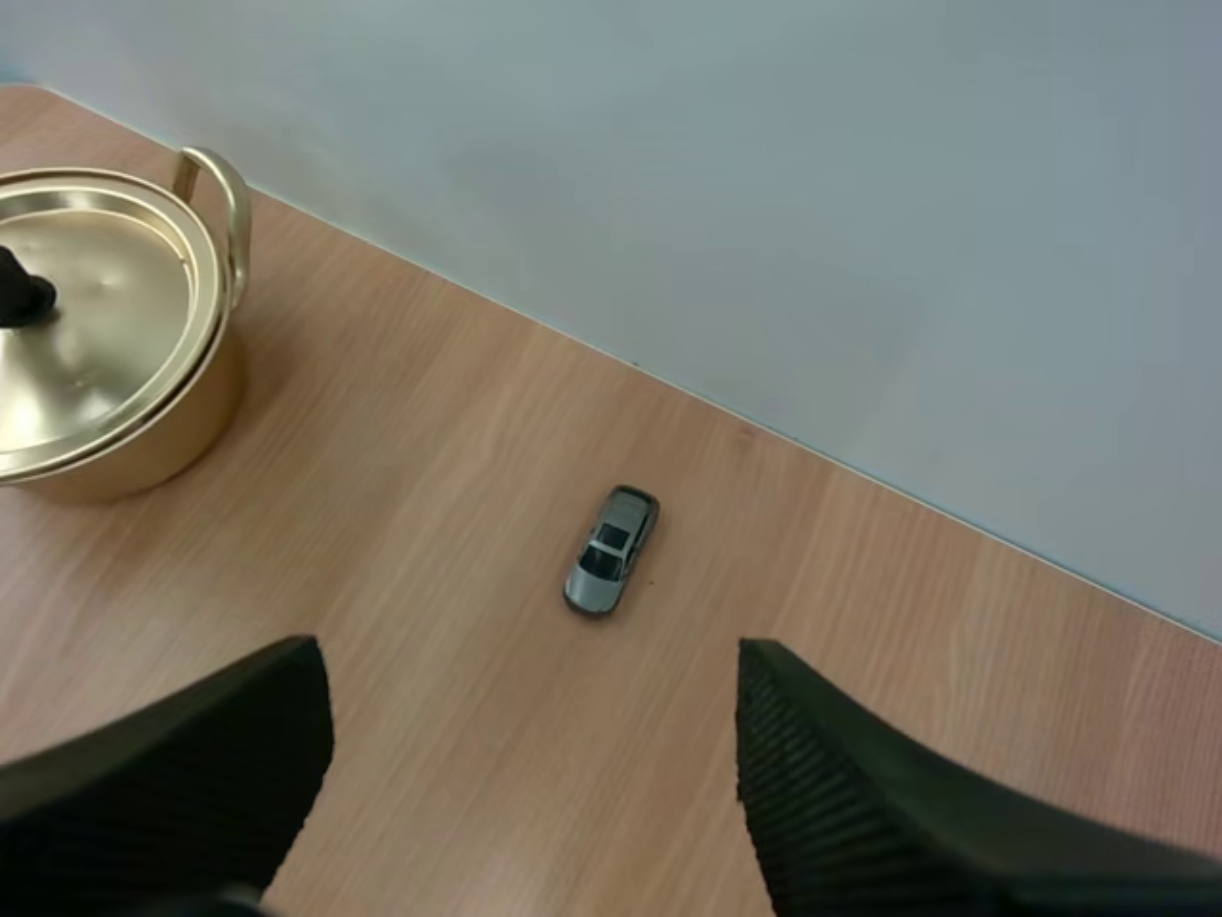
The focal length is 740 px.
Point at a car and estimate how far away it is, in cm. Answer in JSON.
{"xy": [596, 583], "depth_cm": 34.4}
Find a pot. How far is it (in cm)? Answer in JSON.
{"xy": [121, 295], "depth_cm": 33.6}
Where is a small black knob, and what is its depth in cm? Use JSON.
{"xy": [27, 297], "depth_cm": 31.6}
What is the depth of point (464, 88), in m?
0.297
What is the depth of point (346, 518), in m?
0.371
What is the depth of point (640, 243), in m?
0.324
